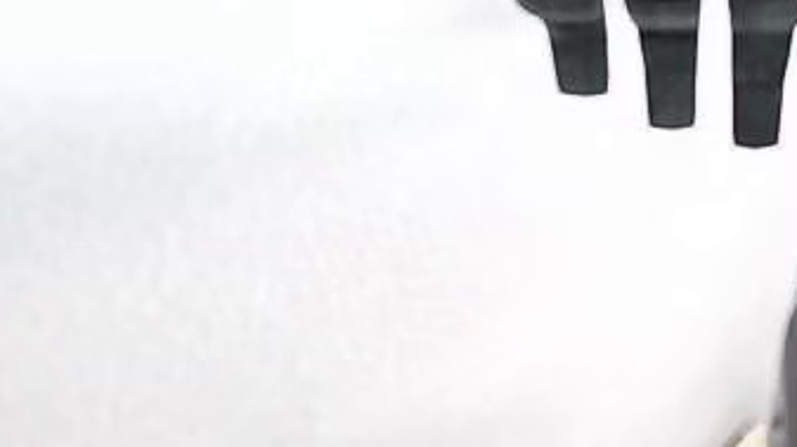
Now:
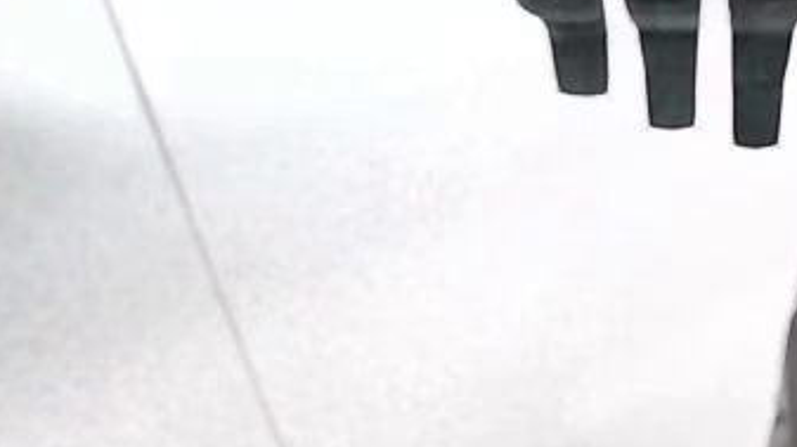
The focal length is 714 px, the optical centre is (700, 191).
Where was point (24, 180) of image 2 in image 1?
out of view
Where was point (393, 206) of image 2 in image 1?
[98, 193]
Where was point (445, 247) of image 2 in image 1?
[167, 240]
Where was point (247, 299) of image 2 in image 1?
out of view
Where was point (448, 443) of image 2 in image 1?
out of view
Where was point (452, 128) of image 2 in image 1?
[183, 111]
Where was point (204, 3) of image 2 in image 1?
out of view
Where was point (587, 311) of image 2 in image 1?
[354, 314]
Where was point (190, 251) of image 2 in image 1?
out of view
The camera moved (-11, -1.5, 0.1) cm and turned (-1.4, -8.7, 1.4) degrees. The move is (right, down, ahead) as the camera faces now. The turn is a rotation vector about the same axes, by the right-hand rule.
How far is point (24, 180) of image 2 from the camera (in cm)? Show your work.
Same point in image 1: out of view, so can't triangulate
Depth ≈ 43.1 cm
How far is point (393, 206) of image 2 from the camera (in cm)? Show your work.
Same point in image 1: (98, 193)
Lens distortion: small
Without the rotation = (98, 193) rotated by (1.4, 8.7, -1.4) degrees = (264, 188)
Shift in x = 264 − 393 = -129 px
Pixels from centre = 264 − 700 = -436 px
Depth = (focal length × move right − pixels from centre × move ahead) ÷ shift = (714 × (-11) − (-436) × 0.1) ÷ (-129) = (-7854 − (-43.6)) ÷ (-129) = -7810.4 ÷ (-129) = 60.5 cm
